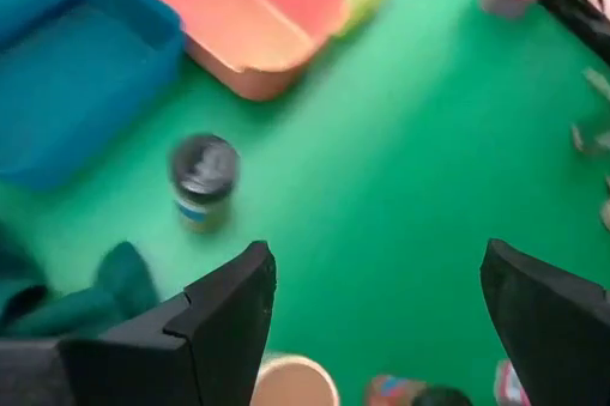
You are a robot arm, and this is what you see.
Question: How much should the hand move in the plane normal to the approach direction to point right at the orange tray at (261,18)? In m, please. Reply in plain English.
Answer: In the gripper's own frame, pointing the fingers straight at the orange tray at (261,18) calls for a shift of 0.100 meters left and 0.092 meters up.

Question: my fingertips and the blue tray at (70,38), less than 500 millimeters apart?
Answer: Yes

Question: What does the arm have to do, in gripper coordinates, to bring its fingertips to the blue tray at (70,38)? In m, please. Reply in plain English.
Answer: The hand-frame displacement from the fingertips to the blue tray at (70,38) is 0.259 meters left, 0.069 meters up and 0.281 meters forward.

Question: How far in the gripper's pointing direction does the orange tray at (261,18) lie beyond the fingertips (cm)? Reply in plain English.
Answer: The approach-axis offset between the TCP and the orange tray at (261,18) is 37.3 centimeters.

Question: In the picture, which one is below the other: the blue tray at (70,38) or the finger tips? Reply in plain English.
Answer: In the picture, the finger tips are below the blue tray at (70,38).

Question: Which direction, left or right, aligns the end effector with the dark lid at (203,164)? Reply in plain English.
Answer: Measured against the claw, the dark lid at (203,164) lies left.

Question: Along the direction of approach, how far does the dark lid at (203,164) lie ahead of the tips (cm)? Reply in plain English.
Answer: The axial distance from the jaws to the dark lid at (203,164) is 15.1 centimeters.

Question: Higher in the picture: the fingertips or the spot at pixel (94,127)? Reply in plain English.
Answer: In the picture, the spot at pixel (94,127) appears higher than the fingertips.

